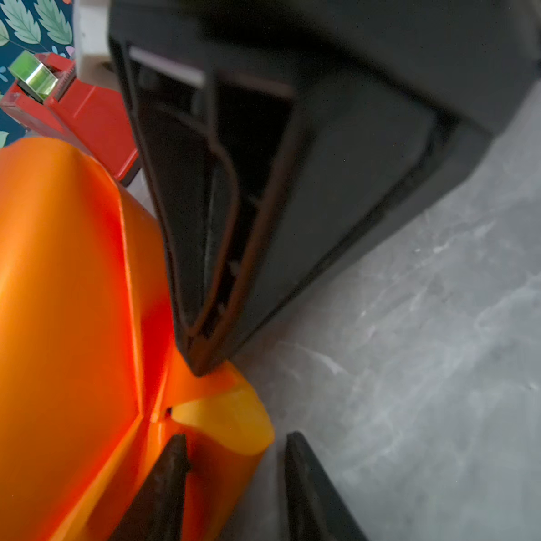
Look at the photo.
> How far forward, along the gripper's axis, is the red tape dispenser seen at <82, 112> from the tips of the jaws?
1. 23 centimeters
2. 33 centimeters
3. 12 centimeters
4. 16 centimeters
4
> Need the left-right offset of the red tape dispenser seen at <82, 112> wrt the fingertips.
1. right by 10 centimeters
2. left by 10 centimeters
2
> Identify whether the end effector should move up or down in the wrist image to point at the red tape dispenser seen at <82, 112>.
1. up
2. down
1
